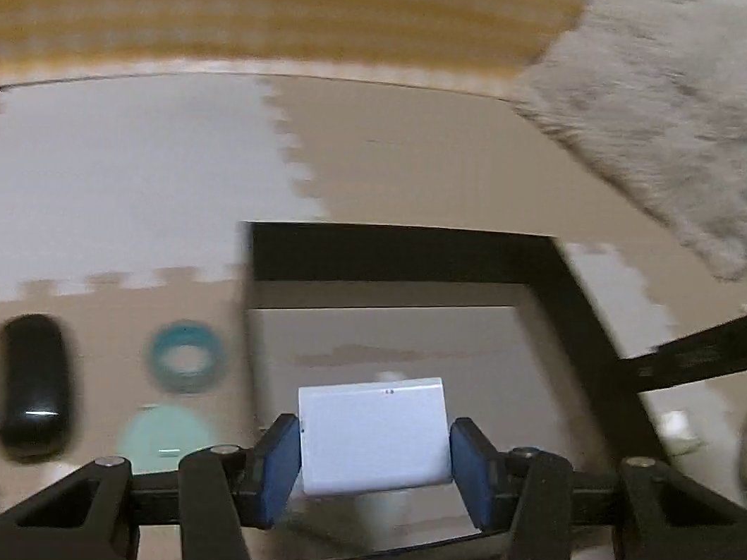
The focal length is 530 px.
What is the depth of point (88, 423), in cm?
23.9
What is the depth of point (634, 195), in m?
0.54
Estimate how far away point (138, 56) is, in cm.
46.5
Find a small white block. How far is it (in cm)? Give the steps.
Location: (363, 435)
Opposite edges: (370, 383), (377, 490)
Size in pixels = √((377 − 370)² + (490 − 383)²) = 107 px
Real size ≈ 3.0 cm
Depth = focal length × real size ÷ size in pixels = 530 × 3.0 ÷ 107 = 14.9 cm
